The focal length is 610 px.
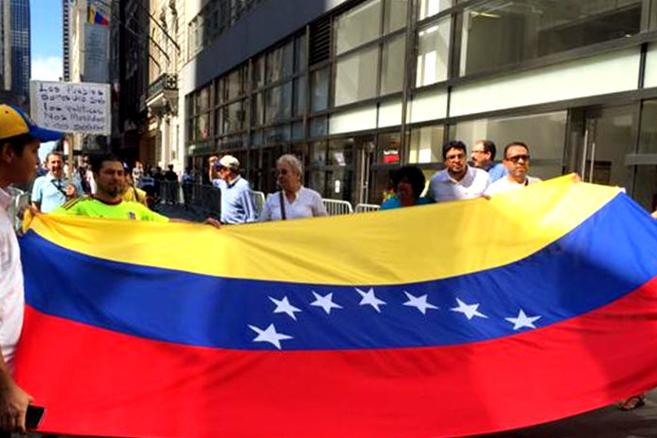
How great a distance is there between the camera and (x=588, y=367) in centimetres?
360

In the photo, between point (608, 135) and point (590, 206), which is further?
point (608, 135)

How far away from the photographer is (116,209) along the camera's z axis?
4479 mm

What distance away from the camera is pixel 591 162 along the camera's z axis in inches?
340

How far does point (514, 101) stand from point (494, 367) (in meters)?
7.28

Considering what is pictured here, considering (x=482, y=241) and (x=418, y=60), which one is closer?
(x=482, y=241)

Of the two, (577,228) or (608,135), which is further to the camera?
(608,135)

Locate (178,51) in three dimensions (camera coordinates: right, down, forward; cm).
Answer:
(-845, -941, 3434)

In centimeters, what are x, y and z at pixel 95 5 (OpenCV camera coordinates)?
(-2293, -2105, 5987)

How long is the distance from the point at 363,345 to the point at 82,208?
2343mm

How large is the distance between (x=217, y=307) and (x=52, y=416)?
1.01m

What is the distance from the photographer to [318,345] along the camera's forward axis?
336 cm

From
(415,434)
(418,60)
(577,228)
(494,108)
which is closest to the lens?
(415,434)

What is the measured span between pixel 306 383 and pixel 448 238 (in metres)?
1.54

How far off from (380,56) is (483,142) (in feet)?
26.6

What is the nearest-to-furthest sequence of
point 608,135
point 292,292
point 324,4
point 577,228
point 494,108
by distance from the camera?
point 292,292 → point 577,228 → point 608,135 → point 494,108 → point 324,4

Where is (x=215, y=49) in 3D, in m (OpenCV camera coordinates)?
(-4.89, -7.31, 26.41)

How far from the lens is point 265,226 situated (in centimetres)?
403

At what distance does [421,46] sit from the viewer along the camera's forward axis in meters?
12.5

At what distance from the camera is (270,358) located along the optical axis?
10.6 ft

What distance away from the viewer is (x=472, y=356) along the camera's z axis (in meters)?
3.50

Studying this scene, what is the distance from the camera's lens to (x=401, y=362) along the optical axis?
339cm

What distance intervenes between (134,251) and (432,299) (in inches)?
71.1
